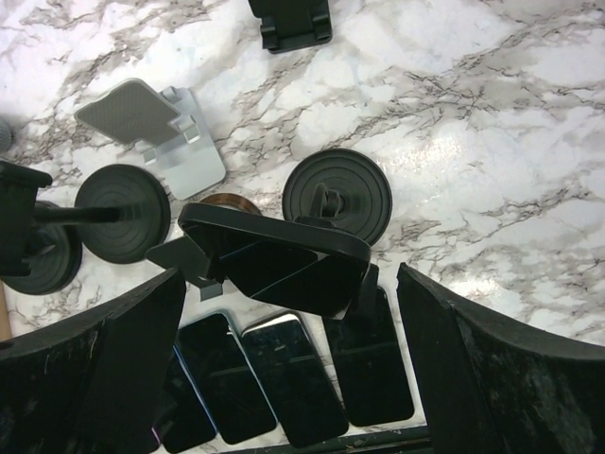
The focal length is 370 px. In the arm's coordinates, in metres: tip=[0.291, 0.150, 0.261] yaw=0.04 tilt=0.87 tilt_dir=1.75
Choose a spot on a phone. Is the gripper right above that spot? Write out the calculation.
Phone: at (274, 260)
Spot straight below the gripper: (290, 277)
Offset right in the image ≈ -0.006 m
Offset up in the image ≈ 0.007 m
Image right, in the arm's axes = (cos(yaw), sin(yaw)) = (cos(0.04), sin(0.04)) = (0.999, 0.040)
Image up, in the arm's axes = (-sin(yaw), cos(yaw)) = (-0.040, 0.999)
Move = offset right × image right + offset up × image up = -0.006 × (0.999, 0.040) + 0.007 × (-0.040, 0.999) = (-0.006, 0.007) m
Goal = tip + move = (0.291, 0.150) + (-0.006, 0.007) = (0.285, 0.157) m
Length of the move = √((-0.006)² + 0.007²) = 0.009 m
Lined up (within 0.02 m)? 0.009 < 0.02, so yes
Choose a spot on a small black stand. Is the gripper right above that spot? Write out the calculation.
Small black stand: at (291, 24)
Spot straight below the gripper: (290, 277)
Offset right in the image ≈ -0.040 m
Offset up in the image ≈ 0.218 m
Image right, in the arm's axes = (cos(yaw), sin(yaw)) = (cos(0.04), sin(0.04)) = (0.999, 0.040)
Image up, in the arm's axes = (-sin(yaw), cos(yaw)) = (-0.040, 0.999)
Move = offset right × image right + offset up × image up = -0.040 × (0.999, 0.040) + 0.218 × (-0.040, 0.999) = (-0.049, 0.216) m
Goal = tip + move = (0.291, 0.150) + (-0.049, 0.216) = (0.242, 0.366) m
Length of the move = √((-0.049)² + 0.216²) = 0.221 m
Lined up (within 0.02 m)? 0.221 ≥ 0.02, so no
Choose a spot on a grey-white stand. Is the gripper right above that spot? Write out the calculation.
Grey-white stand: at (156, 128)
Spot straight below the gripper: (290, 277)
Offset right in the image ≈ -0.165 m
Offset up in the image ≈ 0.114 m
Image right, in the arm's axes = (cos(yaw), sin(yaw)) = (cos(0.04), sin(0.04)) = (0.999, 0.040)
Image up, in the arm's axes = (-sin(yaw), cos(yaw)) = (-0.040, 0.999)
Move = offset right × image right + offset up × image up = -0.165 × (0.999, 0.040) + 0.114 × (-0.040, 0.999) = (-0.169, 0.107) m
Goal = tip + move = (0.291, 0.150) + (-0.169, 0.107) = (0.122, 0.257) m
Length of the move = √((-0.169)² + 0.107²) = 0.200 m
Lined up (within 0.02 m)? 0.200 ≥ 0.02, so no
